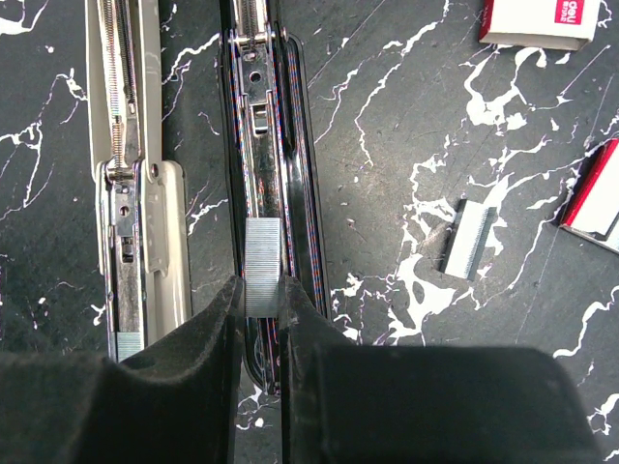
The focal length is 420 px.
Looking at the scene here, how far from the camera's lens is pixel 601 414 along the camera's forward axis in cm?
18.5

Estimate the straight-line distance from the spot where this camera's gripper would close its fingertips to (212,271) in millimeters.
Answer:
50

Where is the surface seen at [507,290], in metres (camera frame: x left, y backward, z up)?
(-0.084, -0.184, -0.025)

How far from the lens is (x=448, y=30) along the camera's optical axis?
179 mm

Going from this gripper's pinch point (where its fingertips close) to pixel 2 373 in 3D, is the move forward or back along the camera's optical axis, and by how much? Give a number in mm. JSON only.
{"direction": "back", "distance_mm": 117}

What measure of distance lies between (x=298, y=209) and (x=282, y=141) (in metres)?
0.028

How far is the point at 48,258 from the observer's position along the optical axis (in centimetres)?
19.3

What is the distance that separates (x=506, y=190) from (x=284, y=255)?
0.099 m

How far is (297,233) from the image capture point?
168 millimetres

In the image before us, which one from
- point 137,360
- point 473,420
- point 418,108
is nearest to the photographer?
point 473,420

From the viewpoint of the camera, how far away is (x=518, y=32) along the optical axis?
0.167 m

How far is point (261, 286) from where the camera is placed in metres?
0.147

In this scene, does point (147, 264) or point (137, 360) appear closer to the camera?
point (137, 360)

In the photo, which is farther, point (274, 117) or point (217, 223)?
point (217, 223)

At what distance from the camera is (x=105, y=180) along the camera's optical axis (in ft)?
0.533

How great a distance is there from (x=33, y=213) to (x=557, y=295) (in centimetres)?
24.1

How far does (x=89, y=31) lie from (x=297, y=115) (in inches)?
3.49

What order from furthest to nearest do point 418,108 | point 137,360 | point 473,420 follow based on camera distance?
point 418,108
point 137,360
point 473,420

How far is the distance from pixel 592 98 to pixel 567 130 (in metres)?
0.016

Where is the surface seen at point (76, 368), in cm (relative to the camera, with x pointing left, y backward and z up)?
(1.8, -3.2, -1.1)

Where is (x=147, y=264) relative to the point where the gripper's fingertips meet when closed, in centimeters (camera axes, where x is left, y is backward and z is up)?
(4.7, -1.4, 0.6)

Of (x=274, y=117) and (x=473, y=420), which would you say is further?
(x=274, y=117)

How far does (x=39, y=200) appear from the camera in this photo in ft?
0.630

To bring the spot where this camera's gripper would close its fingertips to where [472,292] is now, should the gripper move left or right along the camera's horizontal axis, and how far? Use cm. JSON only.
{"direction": "right", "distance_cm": 8.7}

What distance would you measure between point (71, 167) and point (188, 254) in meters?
0.070

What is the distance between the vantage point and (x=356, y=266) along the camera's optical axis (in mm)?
187

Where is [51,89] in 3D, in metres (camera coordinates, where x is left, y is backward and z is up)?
(0.121, -0.188, 0.067)
